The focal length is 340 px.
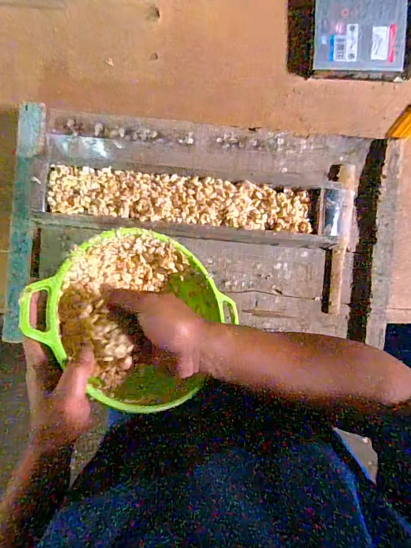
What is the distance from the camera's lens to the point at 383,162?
0.505m

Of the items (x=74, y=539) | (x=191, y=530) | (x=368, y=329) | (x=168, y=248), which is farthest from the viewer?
(x=368, y=329)

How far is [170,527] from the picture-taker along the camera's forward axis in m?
0.328

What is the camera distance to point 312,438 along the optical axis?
1.142ft

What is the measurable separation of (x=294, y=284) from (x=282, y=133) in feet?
0.737

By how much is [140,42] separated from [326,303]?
1.628 feet

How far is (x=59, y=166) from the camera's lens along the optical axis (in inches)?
18.15

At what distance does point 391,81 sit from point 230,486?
2.017 ft

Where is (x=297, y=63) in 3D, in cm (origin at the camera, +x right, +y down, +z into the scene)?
(14.4, -33.1, 54.9)

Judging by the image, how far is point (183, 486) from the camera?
0.346 metres

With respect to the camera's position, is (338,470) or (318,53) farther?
(318,53)

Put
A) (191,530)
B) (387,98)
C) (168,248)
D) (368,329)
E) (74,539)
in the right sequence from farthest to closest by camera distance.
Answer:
(387,98) > (368,329) > (168,248) > (191,530) > (74,539)

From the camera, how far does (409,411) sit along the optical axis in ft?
0.992

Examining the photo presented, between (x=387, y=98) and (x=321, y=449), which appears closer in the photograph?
(x=321, y=449)

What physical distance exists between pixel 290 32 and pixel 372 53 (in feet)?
0.422

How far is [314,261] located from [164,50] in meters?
0.404

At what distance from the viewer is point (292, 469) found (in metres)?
0.344

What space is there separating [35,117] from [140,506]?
0.502 m

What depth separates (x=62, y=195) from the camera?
1.502ft

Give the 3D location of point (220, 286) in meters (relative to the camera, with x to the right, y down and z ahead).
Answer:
(0.023, 0.019, 0.519)

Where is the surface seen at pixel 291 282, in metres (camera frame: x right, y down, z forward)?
(0.132, 0.013, 0.525)

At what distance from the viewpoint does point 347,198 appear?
492 mm

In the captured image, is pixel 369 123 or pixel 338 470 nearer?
pixel 338 470
